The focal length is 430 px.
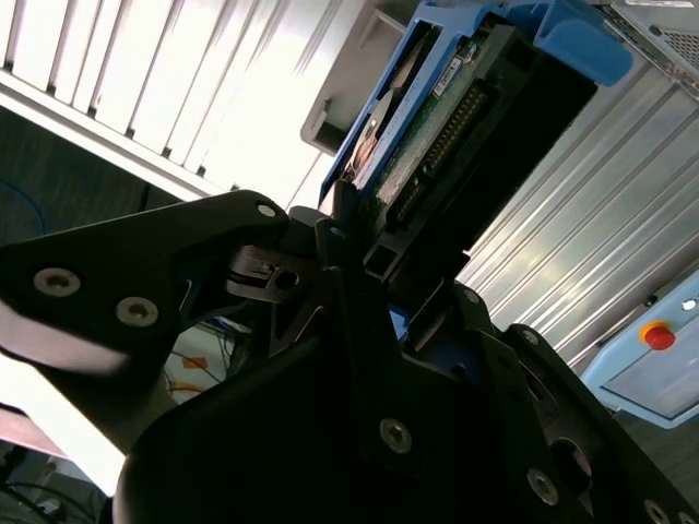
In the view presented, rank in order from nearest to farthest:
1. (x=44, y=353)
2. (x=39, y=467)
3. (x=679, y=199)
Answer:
(x=44, y=353) → (x=679, y=199) → (x=39, y=467)

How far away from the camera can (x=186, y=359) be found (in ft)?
5.033

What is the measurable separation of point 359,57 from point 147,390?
390 mm

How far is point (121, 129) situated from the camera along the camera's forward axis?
0.442m

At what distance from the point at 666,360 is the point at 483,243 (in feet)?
1.017

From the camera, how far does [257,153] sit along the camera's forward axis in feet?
1.496

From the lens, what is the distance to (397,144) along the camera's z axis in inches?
5.65

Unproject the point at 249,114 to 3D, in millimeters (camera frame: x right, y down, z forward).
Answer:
(-100, -147, 435)

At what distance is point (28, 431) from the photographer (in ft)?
0.266

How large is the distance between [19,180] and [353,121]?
1.356 meters

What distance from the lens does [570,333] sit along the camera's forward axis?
0.583 meters

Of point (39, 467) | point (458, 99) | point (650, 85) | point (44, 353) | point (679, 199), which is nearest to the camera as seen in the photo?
point (44, 353)

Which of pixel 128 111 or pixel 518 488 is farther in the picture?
pixel 128 111

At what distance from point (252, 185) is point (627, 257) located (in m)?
0.453

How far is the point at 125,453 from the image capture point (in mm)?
63

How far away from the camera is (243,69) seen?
412mm

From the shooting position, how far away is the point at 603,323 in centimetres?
57.2

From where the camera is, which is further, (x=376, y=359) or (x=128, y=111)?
(x=128, y=111)

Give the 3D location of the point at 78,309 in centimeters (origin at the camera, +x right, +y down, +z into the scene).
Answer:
(-4.2, 0.8, 6.7)

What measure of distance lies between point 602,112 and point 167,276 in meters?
0.479

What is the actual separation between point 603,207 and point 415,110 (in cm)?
43.8

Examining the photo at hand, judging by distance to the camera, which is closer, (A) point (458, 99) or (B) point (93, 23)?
(A) point (458, 99)

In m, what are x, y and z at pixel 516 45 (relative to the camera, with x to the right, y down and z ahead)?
(0.038, -0.049, 0.098)
